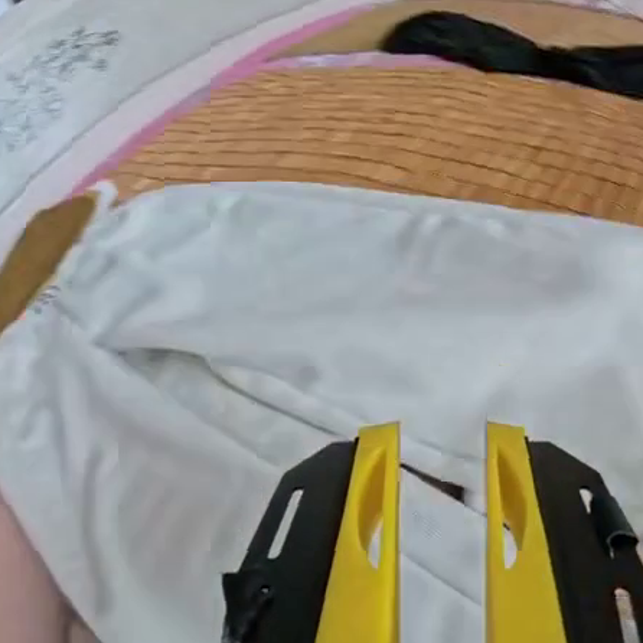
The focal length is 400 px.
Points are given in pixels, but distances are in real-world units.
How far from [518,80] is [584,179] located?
0.38 m

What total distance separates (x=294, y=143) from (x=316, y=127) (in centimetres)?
5.6

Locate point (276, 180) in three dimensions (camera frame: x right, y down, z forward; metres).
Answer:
(-0.074, -0.210, 0.613)

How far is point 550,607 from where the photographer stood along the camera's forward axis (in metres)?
0.05

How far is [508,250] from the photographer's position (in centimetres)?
35.3

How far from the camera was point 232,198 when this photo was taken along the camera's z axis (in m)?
0.56

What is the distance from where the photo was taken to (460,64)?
0.77m

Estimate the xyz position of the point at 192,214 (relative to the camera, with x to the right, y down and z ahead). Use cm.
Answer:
(-18.0, -14.9, 55.9)

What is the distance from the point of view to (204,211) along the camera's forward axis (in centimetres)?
55.4

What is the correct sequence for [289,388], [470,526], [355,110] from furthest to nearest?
[355,110] → [289,388] → [470,526]

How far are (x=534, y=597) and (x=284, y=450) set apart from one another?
0.877ft

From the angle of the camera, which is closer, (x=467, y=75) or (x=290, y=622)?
(x=290, y=622)

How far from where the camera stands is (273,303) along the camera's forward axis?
1.266 ft

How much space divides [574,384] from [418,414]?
0.405 feet

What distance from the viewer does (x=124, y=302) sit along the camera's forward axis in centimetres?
47.1

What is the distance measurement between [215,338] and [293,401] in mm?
110

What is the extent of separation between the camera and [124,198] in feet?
2.70

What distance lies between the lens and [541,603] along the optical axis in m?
0.05

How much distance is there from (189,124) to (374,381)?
3.161 feet

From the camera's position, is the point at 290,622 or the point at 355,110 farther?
the point at 355,110

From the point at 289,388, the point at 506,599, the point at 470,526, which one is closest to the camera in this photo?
the point at 506,599

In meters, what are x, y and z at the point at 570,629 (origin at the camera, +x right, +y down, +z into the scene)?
(0.038, 0.049, 0.043)
